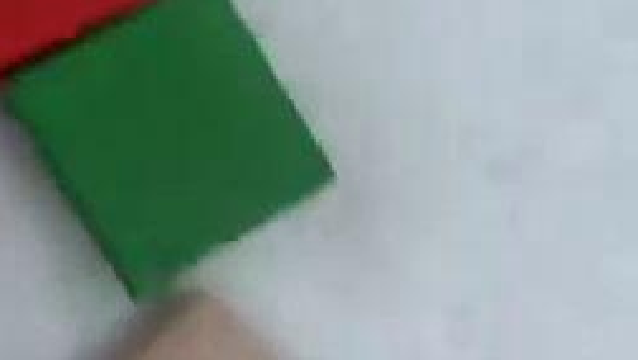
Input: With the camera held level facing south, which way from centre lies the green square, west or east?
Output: east
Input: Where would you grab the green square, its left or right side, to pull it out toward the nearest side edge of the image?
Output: left
